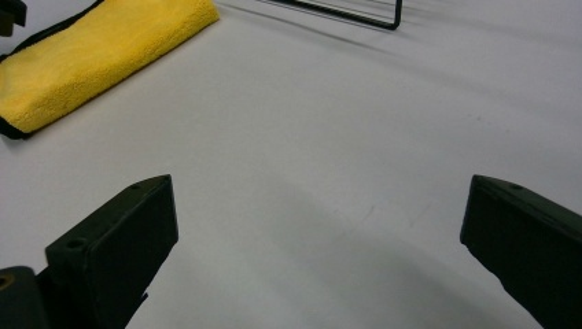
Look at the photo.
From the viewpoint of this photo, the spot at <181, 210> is 165 mm away.
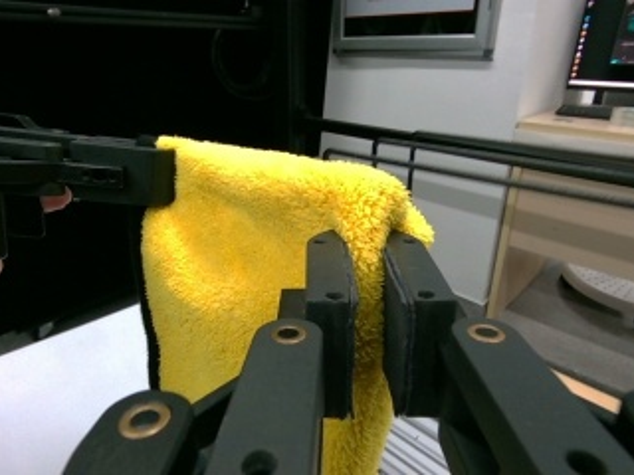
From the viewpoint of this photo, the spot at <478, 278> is 1571 mm away.
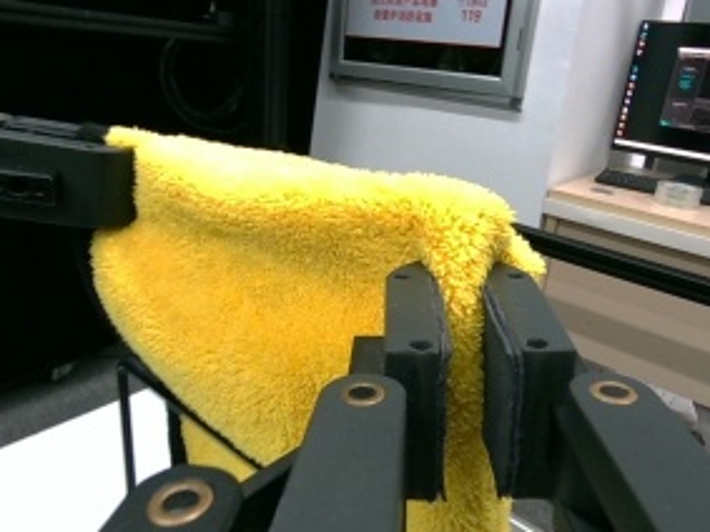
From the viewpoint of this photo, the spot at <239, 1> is 1431 mm away.
